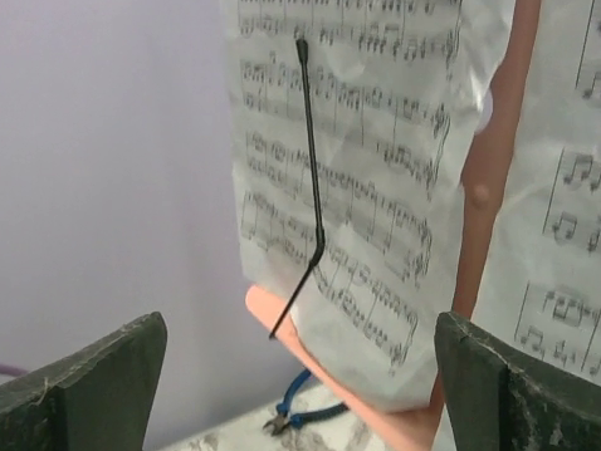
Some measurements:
Operator: Would the gripper still be short of the page seen at [406, 33] after advancing 6.1 cm in the direction it points?
Robot: Yes.
Operator: Relative to my fingertips, how far to the side is the page seen at [406, 33]? Roughly is fine.
Robot: 4 cm to the right.
